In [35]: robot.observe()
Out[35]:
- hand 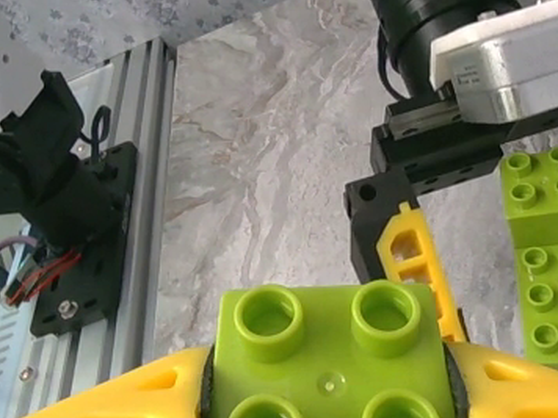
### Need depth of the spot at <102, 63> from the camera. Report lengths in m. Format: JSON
{"answer_m": 0.775}

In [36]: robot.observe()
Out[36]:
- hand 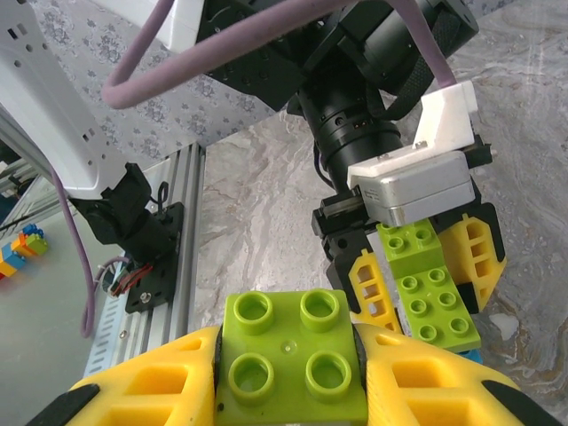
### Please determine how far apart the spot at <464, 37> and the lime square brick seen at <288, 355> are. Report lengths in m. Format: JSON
{"answer_m": 0.204}

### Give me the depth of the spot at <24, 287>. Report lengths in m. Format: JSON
{"answer_m": 0.622}

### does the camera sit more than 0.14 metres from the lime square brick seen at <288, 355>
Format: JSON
{"answer": false}

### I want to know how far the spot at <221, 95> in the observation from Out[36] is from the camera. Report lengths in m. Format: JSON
{"answer_m": 0.694}

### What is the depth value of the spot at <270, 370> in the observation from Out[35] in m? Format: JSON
{"answer_m": 0.083}

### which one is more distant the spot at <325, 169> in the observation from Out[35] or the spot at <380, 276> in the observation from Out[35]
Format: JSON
{"answer": "spot at <325, 169> in the observation from Out[35]"}

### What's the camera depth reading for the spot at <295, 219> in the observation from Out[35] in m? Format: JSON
{"answer_m": 0.451}

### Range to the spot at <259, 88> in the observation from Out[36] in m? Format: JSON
{"answer_m": 0.234}

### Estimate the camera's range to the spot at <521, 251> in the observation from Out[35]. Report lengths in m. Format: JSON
{"answer_m": 0.232}

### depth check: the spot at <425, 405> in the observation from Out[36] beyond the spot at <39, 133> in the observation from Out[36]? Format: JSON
{"answer": false}

